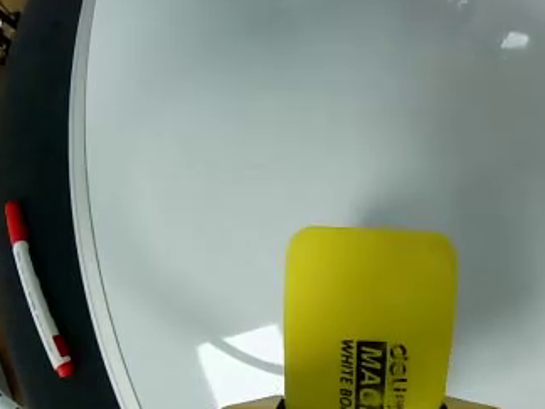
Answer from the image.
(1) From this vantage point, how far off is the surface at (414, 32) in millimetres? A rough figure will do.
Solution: 194
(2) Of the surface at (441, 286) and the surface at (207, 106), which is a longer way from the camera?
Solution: surface at (207, 106)
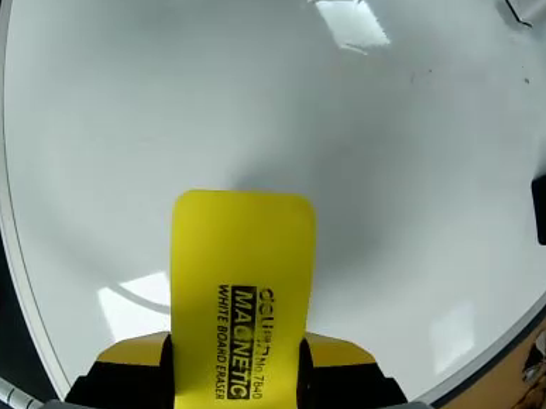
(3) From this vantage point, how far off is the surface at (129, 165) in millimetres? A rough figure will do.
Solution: 173
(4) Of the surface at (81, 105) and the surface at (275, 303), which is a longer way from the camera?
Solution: surface at (81, 105)
